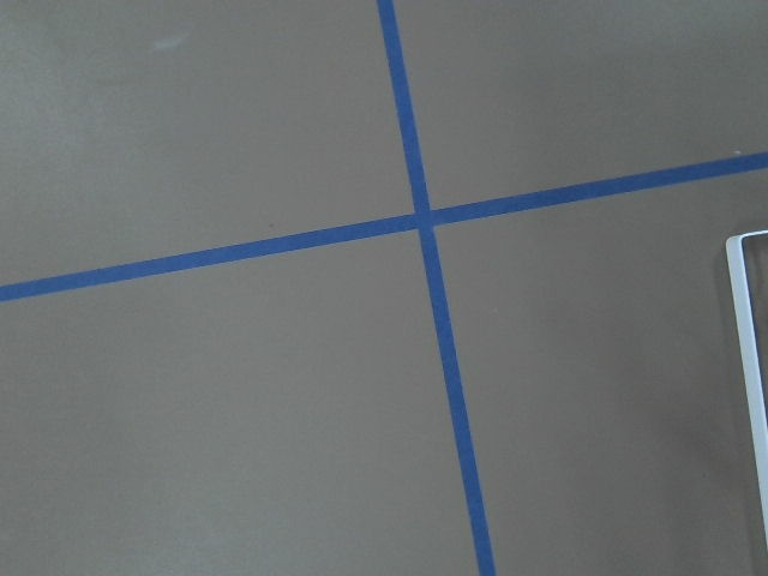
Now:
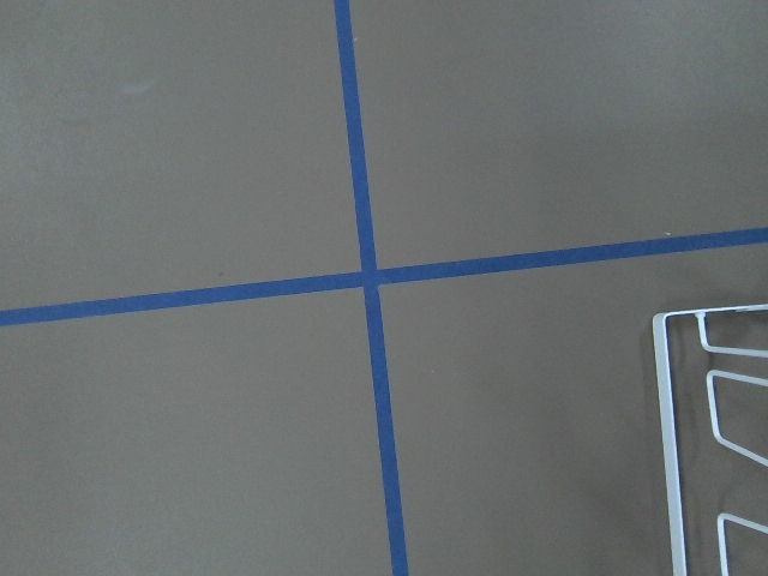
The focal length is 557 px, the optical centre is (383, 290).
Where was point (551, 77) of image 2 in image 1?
out of view
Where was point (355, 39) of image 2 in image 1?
out of view
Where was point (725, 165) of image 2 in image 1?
out of view
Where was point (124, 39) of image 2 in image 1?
out of view
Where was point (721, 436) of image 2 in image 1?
out of view
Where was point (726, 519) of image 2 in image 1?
out of view
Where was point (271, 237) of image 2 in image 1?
[319, 184]
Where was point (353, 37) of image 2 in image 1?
out of view
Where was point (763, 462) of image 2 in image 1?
out of view
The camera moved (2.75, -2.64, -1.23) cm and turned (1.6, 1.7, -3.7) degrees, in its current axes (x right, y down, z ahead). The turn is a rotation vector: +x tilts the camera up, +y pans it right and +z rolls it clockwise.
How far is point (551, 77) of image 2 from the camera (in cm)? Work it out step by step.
Match in image 1: out of view, so can't triangulate
Depth ~ 38.6 cm
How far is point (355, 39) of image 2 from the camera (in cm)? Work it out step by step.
Match in image 1: out of view, so can't triangulate
Depth ~ 38.7 cm
